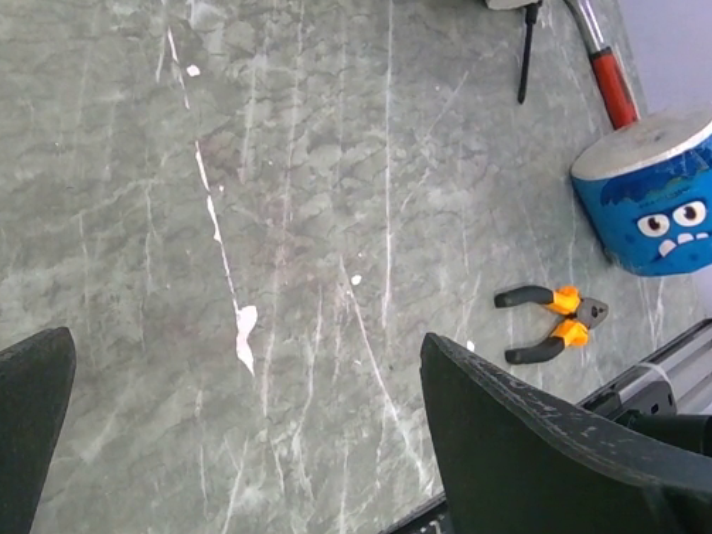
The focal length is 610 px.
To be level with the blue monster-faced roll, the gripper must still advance 259 mm.
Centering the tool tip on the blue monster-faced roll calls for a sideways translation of 304 mm to the right.
